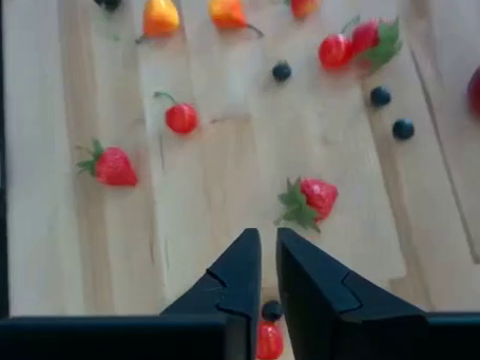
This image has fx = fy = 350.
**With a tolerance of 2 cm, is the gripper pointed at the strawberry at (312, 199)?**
No.

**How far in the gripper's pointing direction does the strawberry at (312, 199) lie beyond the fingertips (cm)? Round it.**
12 cm.

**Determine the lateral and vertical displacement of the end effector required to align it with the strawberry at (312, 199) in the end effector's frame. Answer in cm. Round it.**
4 cm to the right, then 3 cm down.

